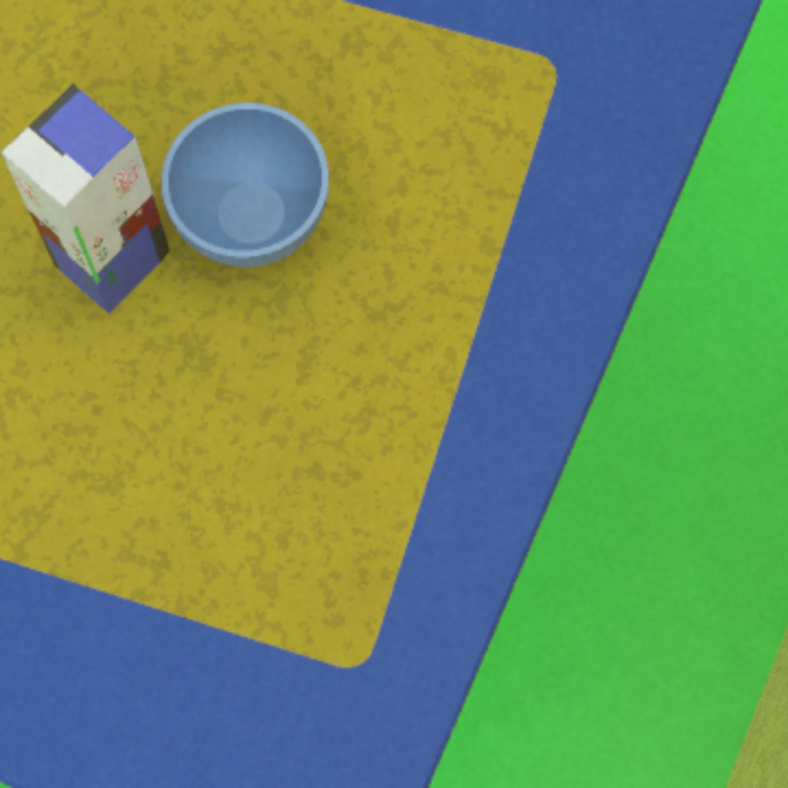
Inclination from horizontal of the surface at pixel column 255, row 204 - 0 deg
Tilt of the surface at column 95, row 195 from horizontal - 90 deg
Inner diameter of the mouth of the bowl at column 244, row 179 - 8.6 centimeters
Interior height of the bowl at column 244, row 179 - 4.8 centimeters
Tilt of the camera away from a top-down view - 18 deg
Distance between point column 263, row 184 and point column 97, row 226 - 14.7 centimeters
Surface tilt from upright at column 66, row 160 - 90 deg
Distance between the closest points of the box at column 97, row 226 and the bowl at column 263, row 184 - 0.5 centimeters
